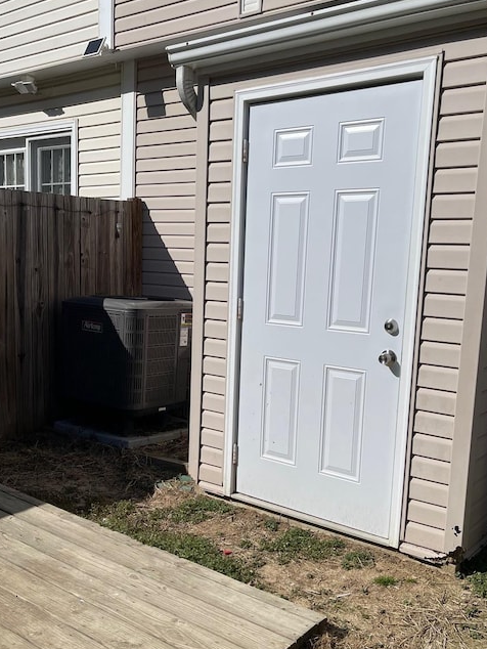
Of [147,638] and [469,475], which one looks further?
[469,475]

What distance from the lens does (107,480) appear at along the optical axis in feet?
14.7

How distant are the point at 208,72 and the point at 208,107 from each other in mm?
205

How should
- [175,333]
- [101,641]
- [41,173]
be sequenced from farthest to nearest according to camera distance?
[41,173] → [175,333] → [101,641]

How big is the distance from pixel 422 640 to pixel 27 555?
1753 mm

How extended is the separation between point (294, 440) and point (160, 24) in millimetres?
4276

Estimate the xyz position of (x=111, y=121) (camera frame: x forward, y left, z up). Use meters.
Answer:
(6.84, 1.33, 2.03)

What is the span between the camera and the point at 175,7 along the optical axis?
614 centimetres

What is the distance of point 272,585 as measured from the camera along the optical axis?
3.09m

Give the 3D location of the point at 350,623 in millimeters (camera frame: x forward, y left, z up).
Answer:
(2779, -453, -1267)

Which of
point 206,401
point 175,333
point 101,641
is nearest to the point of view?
point 101,641

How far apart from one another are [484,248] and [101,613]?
7.47ft

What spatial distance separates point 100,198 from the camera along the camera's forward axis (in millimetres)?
6748

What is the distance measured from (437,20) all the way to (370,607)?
269 centimetres

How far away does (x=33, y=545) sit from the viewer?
308 centimetres

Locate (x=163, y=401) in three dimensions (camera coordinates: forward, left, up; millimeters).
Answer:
(5268, 634, -612)

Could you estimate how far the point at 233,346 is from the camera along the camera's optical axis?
4041 millimetres

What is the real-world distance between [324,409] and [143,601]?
1.49 meters

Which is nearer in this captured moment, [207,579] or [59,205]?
[207,579]

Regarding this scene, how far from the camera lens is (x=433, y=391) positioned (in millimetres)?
3280

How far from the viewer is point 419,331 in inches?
131

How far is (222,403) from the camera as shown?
4.14 meters

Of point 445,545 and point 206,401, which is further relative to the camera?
point 206,401
